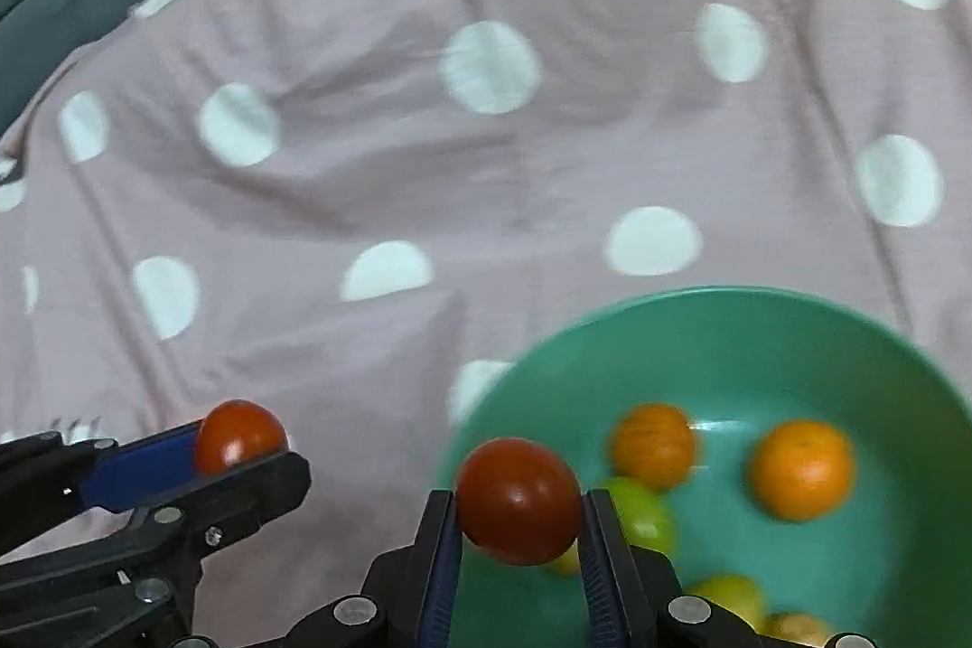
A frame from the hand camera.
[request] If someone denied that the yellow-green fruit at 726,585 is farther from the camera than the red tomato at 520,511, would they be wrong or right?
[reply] Wrong.
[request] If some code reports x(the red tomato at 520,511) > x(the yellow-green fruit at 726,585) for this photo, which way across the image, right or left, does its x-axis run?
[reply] Left.
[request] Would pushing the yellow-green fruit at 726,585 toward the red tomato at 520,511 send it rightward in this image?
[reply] No.
